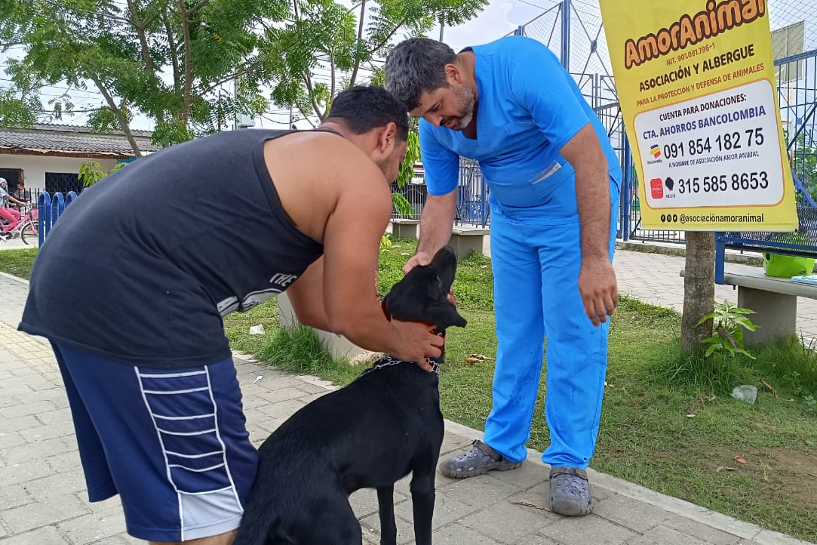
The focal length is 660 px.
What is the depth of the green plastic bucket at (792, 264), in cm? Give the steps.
Edges: (763, 264), (813, 269)
Real size ≈ 34.6 cm
Size in the image = sqrt((813 - 763)^2 + (269 - 264)^2) = 50 px
Depth = focal length * real size / size in the image = 660 * 34.6 / 50 = 456.7 cm
